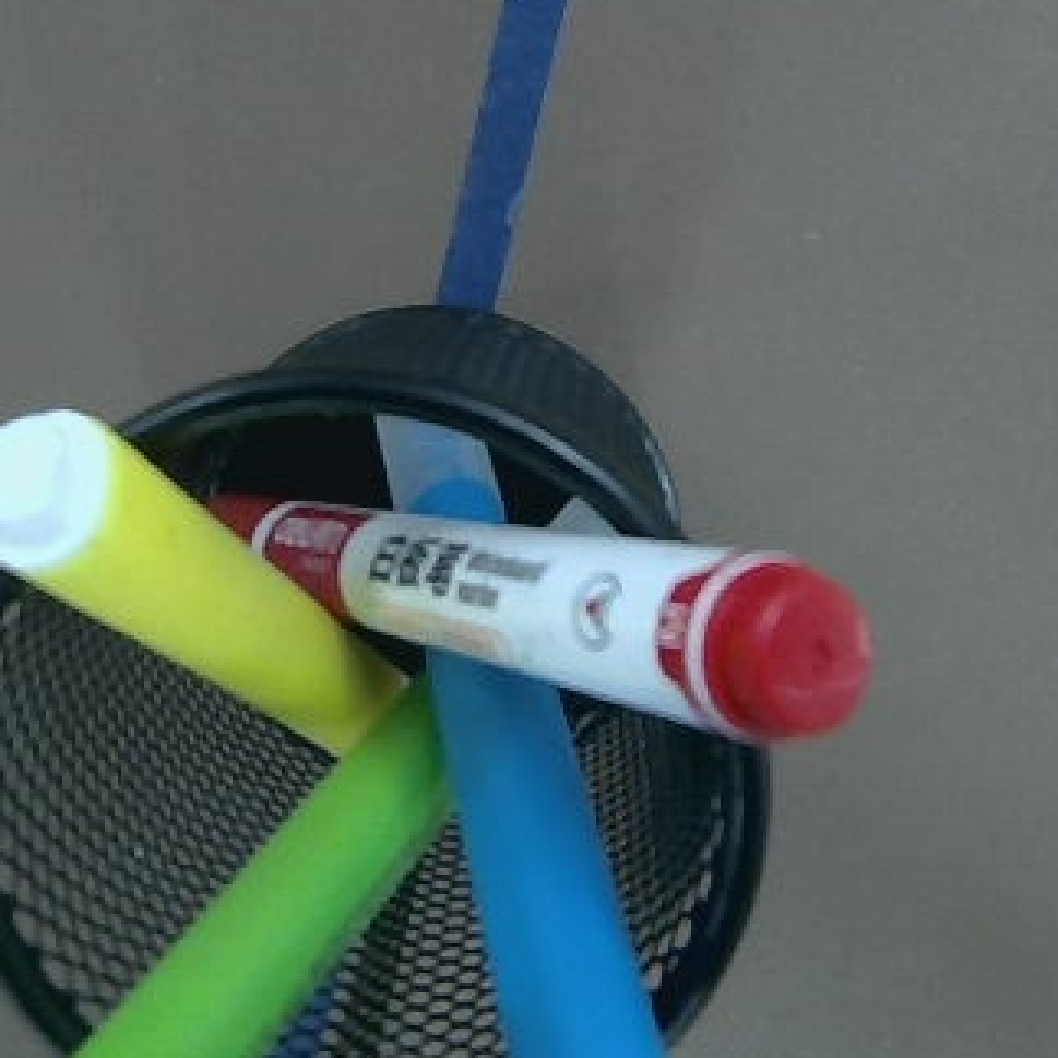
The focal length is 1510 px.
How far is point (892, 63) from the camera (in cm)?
23.9
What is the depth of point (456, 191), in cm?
24.8
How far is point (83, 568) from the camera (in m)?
0.136
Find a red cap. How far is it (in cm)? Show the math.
Position in the image: (787, 646)
Edges: (787, 558), (787, 735)
Apparent size = 735 − 558 = 177 px
Real size ≈ 1.4 cm
Distance from the camera = focal length × real size / apparent size = 1510 × 1.4 / 177 = 11.9 cm
